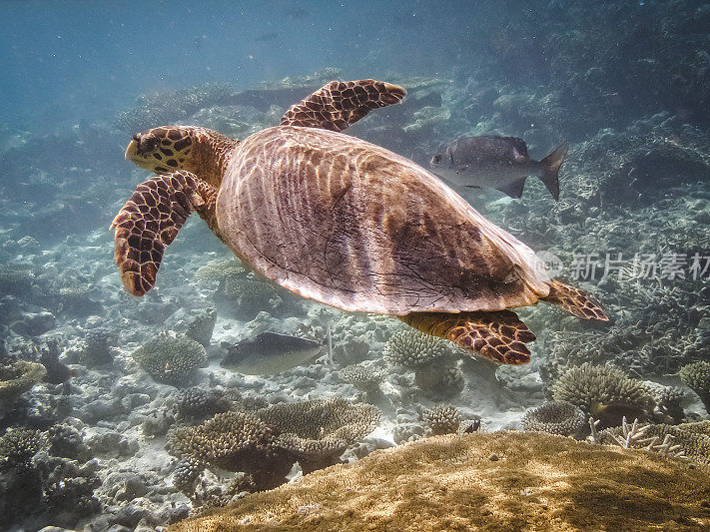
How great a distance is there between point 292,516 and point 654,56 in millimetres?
20635

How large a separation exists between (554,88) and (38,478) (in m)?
24.4

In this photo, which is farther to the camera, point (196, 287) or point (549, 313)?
point (196, 287)

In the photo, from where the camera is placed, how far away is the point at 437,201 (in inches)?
86.2

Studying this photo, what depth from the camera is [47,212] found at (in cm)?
1996

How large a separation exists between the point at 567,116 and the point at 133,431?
2057cm

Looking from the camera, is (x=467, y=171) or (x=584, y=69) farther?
(x=584, y=69)

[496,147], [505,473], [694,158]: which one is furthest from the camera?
[694,158]

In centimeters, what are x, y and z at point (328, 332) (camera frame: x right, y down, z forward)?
(-59, 148, 766)

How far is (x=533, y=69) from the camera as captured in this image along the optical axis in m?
22.6

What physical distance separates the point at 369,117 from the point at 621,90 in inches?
457

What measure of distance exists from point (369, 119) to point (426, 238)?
46.5ft

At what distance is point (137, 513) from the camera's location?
13.2 feet

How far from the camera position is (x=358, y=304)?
2062 millimetres

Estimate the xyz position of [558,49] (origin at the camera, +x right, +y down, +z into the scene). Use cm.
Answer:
(1115, -1185, 1898)

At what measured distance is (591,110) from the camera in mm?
16484

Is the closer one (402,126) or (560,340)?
(560,340)

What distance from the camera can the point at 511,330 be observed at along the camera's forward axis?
1.93 metres

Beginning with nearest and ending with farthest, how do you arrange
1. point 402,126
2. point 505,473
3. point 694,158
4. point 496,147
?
1. point 505,473
2. point 496,147
3. point 694,158
4. point 402,126

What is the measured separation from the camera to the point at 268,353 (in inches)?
234

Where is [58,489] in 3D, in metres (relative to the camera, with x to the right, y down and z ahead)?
(-3.66, 2.76, 4.29)

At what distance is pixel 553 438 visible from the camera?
9.02 feet

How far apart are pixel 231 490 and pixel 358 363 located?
3862mm
